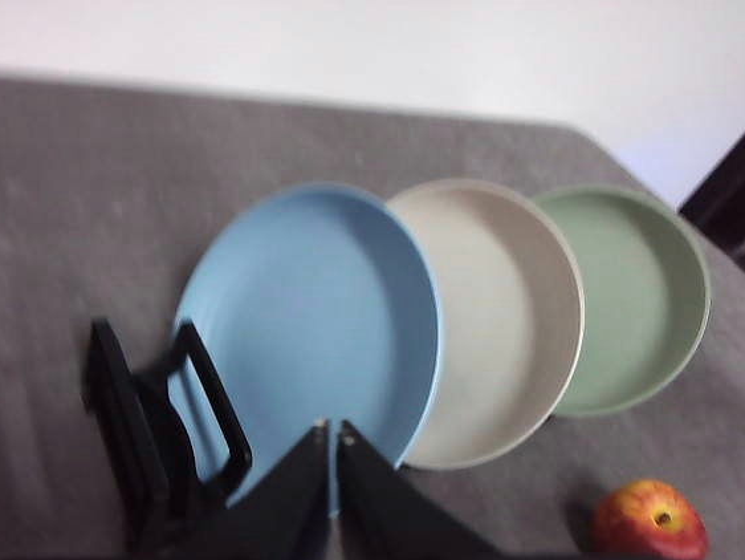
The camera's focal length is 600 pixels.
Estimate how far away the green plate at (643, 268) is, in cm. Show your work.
Actual size ~ 17.7 cm
Edges: (617, 188), (638, 401)
Size in the image = sqrt((638 - 617)**2 + (401 - 188)**2) = 214 px
Depth = focal length * actual size / size in the image = 600 * 17.7 / 214 = 49.6 cm
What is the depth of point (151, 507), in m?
0.302
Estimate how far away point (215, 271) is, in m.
0.405
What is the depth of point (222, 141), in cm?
67.0
